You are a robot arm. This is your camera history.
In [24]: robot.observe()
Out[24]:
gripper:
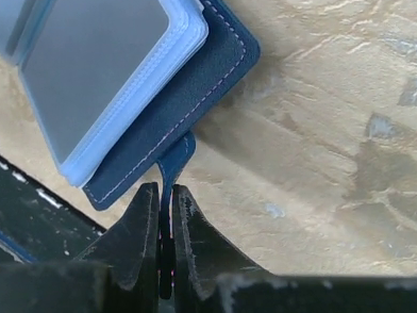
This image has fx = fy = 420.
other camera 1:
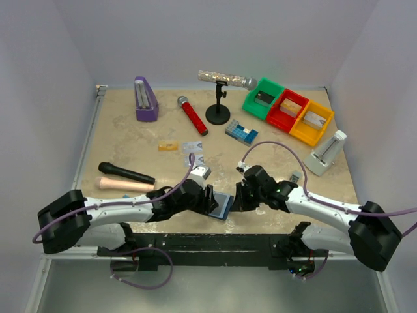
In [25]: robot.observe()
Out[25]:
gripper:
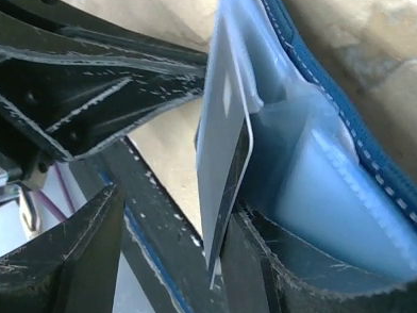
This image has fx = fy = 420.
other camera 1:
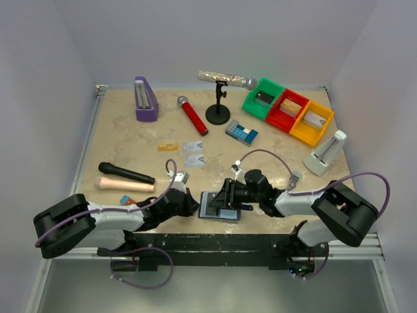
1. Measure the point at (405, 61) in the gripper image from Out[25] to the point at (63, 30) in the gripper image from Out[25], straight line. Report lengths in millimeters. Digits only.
130
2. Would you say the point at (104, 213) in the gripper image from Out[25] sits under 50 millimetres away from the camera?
no
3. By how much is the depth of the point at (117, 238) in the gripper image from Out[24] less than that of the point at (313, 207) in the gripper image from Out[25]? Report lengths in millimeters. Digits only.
22
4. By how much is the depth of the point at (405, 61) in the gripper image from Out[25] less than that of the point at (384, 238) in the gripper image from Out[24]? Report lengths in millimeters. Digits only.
40
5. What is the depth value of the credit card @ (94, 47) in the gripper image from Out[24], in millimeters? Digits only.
146
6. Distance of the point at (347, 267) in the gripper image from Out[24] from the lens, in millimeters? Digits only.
171
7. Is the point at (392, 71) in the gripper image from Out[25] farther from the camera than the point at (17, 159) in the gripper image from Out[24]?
no
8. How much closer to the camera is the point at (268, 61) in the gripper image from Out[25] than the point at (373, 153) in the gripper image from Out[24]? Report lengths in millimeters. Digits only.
21
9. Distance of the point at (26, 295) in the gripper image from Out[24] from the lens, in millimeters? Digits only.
32
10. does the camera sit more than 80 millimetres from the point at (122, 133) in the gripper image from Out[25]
yes
